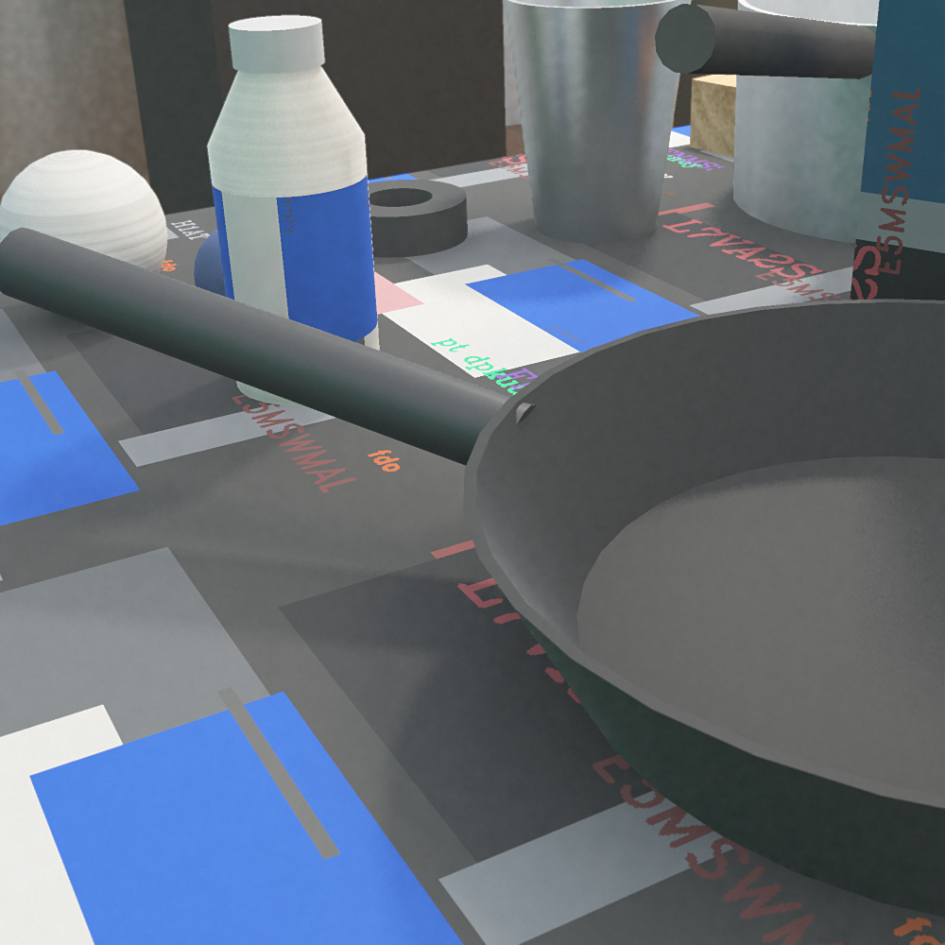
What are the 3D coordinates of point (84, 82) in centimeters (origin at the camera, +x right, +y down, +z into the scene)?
(-87.1, -87.6, 304.0)

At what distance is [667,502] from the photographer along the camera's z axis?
393 mm

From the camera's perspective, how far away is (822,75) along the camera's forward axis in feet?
1.758

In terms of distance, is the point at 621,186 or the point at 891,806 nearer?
the point at 891,806

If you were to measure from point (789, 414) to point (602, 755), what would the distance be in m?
0.156

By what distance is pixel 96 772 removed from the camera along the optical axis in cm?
29.9

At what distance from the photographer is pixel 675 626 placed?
1.102 feet

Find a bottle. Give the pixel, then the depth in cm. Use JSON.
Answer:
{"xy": [292, 187], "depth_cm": 43.8}

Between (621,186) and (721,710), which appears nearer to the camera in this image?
(721,710)

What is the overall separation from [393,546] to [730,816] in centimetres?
14.9

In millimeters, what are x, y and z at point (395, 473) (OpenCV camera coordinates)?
(-24, 0, 424)

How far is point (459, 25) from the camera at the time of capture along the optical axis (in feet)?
6.754

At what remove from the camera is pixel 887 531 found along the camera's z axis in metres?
0.374

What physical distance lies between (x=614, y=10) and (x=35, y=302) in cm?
28.6

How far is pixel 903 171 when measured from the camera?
46.3cm

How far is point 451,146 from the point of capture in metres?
2.132

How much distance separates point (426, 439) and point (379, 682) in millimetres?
72

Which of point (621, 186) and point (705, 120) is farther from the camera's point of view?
point (705, 120)
